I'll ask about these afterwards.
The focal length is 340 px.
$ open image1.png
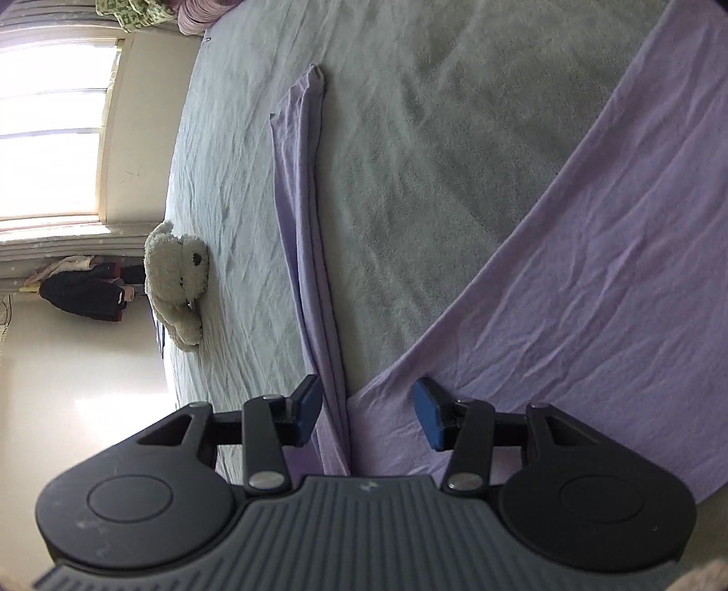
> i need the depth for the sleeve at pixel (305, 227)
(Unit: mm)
I'd estimate 259mm.
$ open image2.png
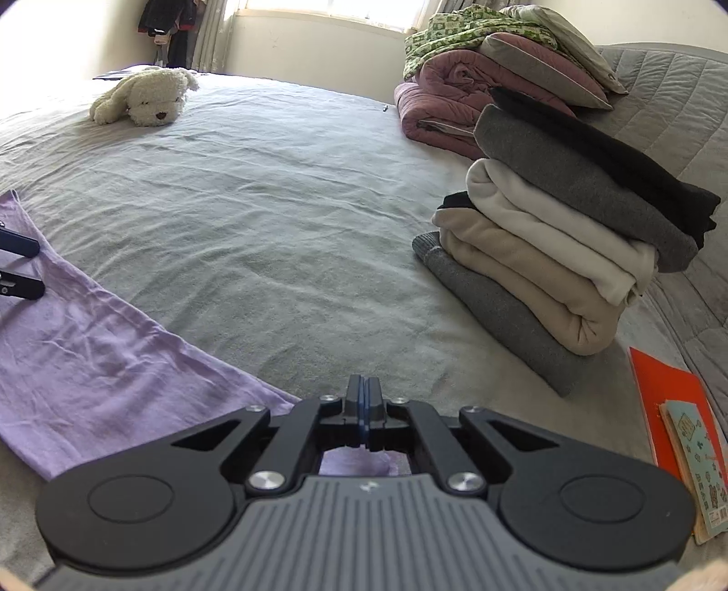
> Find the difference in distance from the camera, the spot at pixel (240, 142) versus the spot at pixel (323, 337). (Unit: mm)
270mm behind.
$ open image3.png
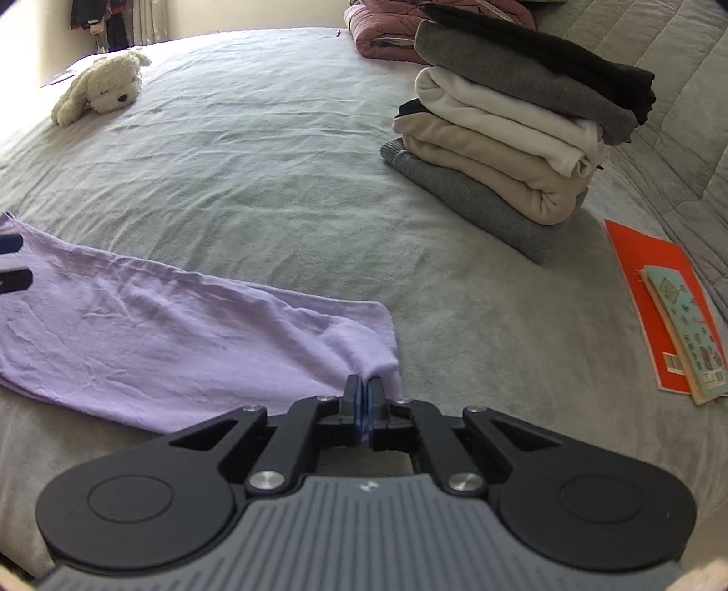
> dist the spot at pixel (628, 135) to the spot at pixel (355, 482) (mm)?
My estimate is 277mm.
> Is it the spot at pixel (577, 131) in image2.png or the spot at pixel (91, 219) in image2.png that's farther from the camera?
The spot at pixel (91, 219) in image2.png, I'd say.
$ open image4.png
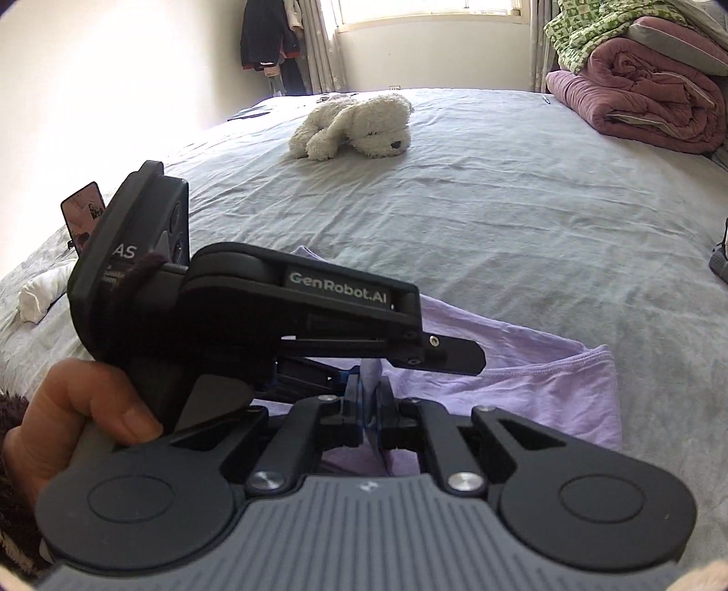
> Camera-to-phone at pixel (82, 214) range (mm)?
373mm.
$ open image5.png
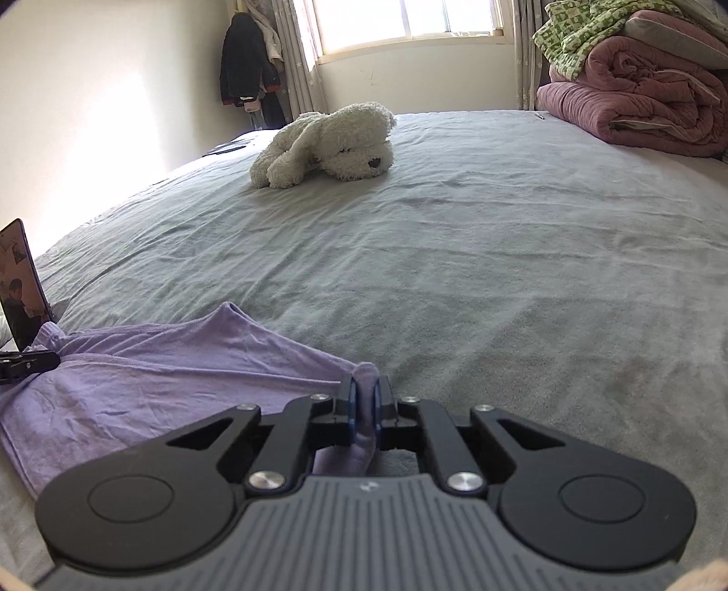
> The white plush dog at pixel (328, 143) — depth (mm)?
Looks like 466mm.
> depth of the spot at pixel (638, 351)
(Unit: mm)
Roughly 141mm.
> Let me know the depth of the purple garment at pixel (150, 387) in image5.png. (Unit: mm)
The purple garment at pixel (150, 387) in image5.png sits about 175mm away.
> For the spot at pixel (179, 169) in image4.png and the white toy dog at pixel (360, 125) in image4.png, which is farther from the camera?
That's the spot at pixel (179, 169) in image4.png.
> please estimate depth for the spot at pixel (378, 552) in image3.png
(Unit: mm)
39mm or so.
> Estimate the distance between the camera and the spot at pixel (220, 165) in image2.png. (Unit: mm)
Approximately 394mm.
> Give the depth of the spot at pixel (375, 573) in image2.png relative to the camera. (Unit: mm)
It's about 35mm away.
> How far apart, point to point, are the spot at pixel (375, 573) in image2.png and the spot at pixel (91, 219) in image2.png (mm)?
It comes to 358mm.
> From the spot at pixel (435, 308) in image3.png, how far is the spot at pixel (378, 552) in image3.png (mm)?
Looks like 200mm.
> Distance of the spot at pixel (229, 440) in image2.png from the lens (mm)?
It's roughly 70mm from the lens.
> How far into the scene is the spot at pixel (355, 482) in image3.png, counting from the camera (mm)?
That's 56mm.
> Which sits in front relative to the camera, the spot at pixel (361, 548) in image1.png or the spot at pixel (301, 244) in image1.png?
Going with the spot at pixel (361, 548) in image1.png.
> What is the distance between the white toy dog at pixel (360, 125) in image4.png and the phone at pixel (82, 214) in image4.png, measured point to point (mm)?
They're about 503mm apart.
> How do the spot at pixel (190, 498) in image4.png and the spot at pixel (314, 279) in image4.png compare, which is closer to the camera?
I'd say the spot at pixel (190, 498) in image4.png.
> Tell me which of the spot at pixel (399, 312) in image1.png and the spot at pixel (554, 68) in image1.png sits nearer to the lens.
It looks like the spot at pixel (554, 68) in image1.png is nearer.
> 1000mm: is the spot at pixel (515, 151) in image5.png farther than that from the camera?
no
